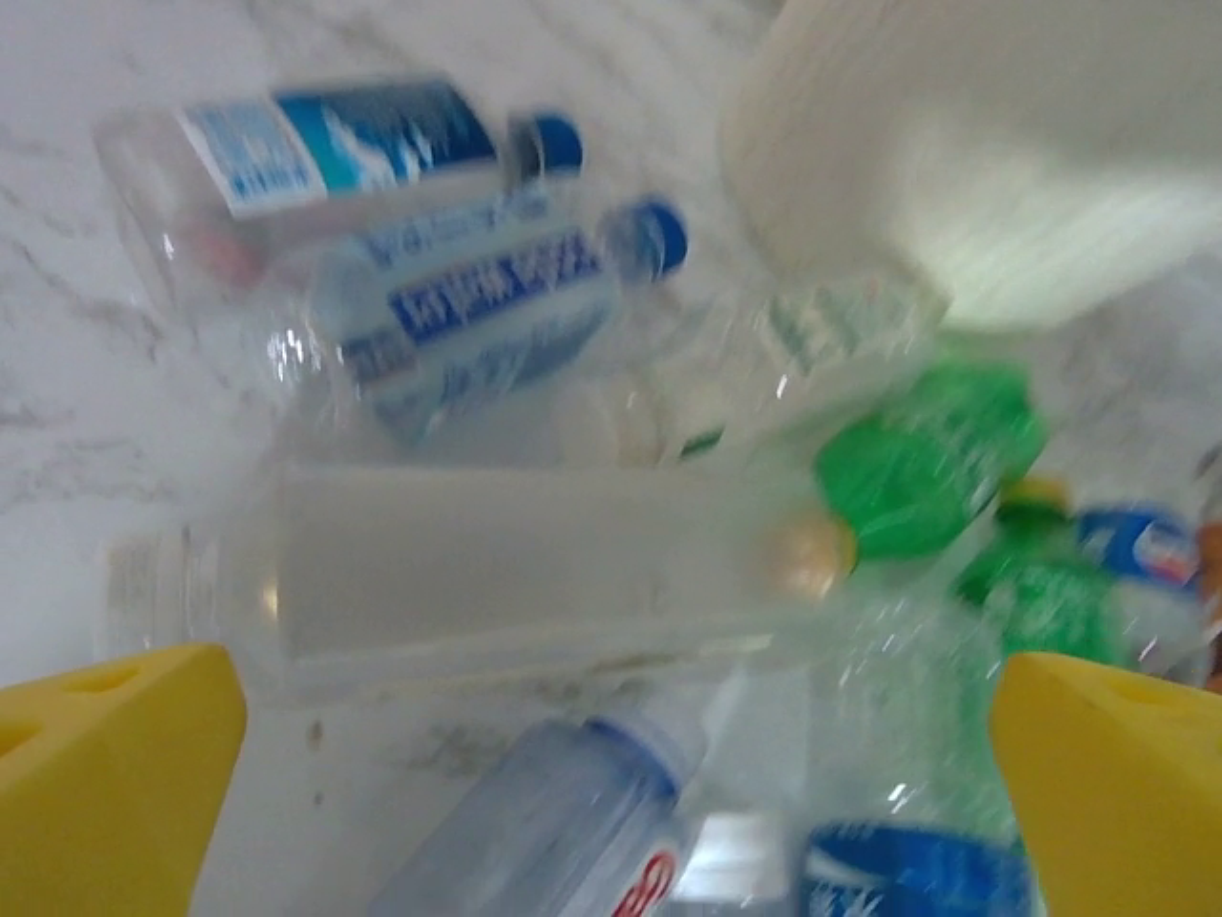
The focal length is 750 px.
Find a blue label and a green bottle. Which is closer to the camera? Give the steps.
Blue label: pixel (1142, 543), depth ≈ 33.1 cm
Green bottle: pixel (909, 472), depth ≈ 27.6 cm
Comparison: 27.6 < 33.1
Answer: green bottle
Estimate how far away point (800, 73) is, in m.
0.338
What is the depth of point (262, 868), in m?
0.186
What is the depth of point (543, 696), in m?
0.236
